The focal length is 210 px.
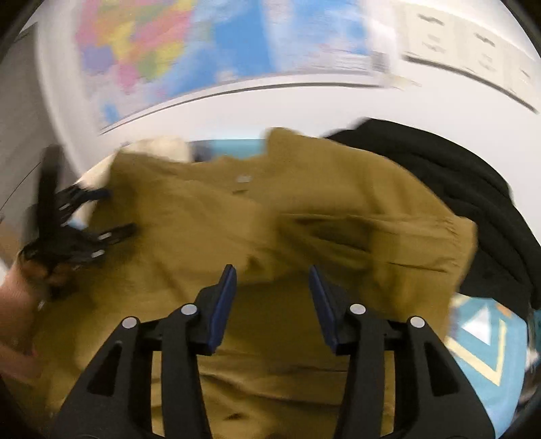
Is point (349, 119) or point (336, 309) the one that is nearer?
point (336, 309)

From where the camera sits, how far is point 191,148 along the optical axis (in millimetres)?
394

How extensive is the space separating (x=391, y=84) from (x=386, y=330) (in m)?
0.274

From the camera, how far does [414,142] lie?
205mm

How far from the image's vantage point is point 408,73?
0.163 meters

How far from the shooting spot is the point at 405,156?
0.210 metres

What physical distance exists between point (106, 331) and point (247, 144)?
346mm

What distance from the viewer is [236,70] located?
0.271 meters

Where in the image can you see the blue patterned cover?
(487, 341)

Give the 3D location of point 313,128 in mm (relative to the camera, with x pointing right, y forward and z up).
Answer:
(63, 278, 141)

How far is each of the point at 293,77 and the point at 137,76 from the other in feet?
1.279

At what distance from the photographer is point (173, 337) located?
6.0 centimetres

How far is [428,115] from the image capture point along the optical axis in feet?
0.612

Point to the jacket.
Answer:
[210,216]

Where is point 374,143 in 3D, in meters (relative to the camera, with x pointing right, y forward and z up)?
(0.137, 0.235, 0.107)

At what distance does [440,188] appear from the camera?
17.3cm

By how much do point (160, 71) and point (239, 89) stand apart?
0.213 metres

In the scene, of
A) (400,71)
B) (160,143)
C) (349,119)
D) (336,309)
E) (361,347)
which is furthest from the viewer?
(160,143)

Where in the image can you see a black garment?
(456, 189)

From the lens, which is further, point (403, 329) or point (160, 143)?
point (160, 143)
